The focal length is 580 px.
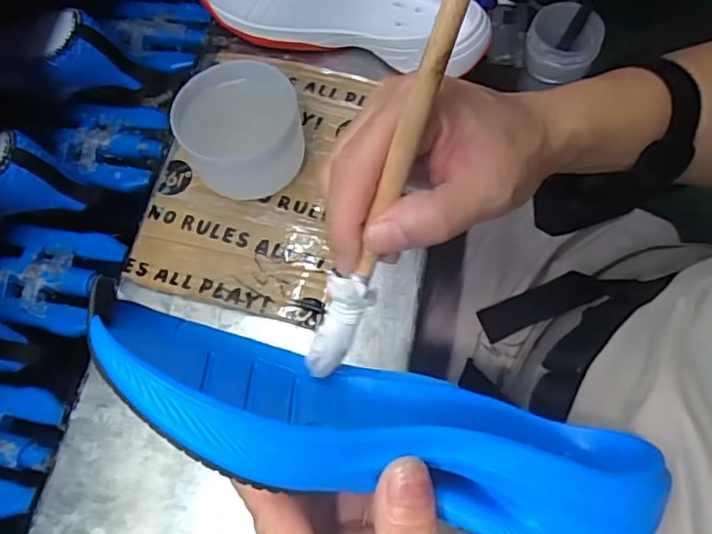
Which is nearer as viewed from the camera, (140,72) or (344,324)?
(344,324)

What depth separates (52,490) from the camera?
1.333ft

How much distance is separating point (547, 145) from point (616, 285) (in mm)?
219

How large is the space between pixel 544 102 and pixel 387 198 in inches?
3.91

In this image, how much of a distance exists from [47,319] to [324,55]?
0.34 meters

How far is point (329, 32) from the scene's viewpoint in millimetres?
517

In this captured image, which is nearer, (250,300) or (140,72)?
(250,300)

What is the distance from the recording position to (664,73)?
1.046ft

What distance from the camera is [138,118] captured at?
1.882ft

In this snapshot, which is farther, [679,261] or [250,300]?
[679,261]

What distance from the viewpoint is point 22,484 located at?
1.456 ft

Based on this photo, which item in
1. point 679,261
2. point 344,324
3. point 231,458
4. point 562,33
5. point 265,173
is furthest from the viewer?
point 562,33

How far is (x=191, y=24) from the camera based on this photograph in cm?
61.1

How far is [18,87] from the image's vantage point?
556 millimetres

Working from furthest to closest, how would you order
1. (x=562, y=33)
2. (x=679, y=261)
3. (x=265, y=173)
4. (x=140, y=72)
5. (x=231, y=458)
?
(x=562, y=33) > (x=140, y=72) > (x=679, y=261) > (x=265, y=173) > (x=231, y=458)

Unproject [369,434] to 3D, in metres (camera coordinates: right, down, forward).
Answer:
(0.005, 0.062, 0.220)

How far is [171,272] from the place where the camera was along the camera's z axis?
45.1 centimetres

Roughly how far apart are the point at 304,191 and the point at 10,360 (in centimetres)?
26.7

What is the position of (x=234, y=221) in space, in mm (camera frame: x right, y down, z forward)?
(-98, -38, 465)

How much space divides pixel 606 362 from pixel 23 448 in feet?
1.39

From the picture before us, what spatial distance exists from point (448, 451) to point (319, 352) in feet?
0.25

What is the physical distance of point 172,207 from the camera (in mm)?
476

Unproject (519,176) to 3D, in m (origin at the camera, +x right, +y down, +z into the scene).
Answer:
(0.070, -0.040, 0.253)
